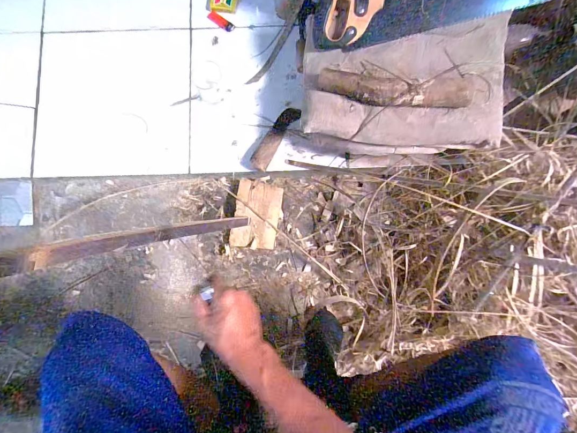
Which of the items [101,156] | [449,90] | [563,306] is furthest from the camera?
[101,156]

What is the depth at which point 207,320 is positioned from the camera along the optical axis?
1.396 ft

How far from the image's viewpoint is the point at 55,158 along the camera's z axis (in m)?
0.741

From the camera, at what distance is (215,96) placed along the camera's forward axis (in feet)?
2.465

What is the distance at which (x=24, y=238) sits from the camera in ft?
2.510

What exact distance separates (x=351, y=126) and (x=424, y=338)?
0.487 meters

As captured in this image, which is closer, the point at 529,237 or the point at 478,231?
the point at 529,237

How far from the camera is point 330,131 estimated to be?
631 millimetres

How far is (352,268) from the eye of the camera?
78.2 cm

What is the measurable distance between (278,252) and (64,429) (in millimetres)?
510

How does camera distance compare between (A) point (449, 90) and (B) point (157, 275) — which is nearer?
(A) point (449, 90)

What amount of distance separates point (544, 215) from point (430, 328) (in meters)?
0.318

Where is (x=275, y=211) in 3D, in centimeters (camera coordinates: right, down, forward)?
(-3.4, -1.3, 75.8)

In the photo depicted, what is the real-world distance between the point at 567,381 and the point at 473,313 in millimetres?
186

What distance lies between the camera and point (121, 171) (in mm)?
763

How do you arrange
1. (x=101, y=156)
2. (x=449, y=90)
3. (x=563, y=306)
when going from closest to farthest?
(x=449, y=90), (x=563, y=306), (x=101, y=156)

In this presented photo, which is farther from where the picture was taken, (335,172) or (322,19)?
(335,172)

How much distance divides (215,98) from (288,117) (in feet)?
0.639

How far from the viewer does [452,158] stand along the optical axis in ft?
2.314

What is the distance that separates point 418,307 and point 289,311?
298mm

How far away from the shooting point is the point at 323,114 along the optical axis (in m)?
0.617

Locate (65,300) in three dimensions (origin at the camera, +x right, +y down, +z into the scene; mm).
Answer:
(-581, 218, 778)

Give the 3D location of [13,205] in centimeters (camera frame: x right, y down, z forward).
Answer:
(-69.9, -2.9, 74.5)
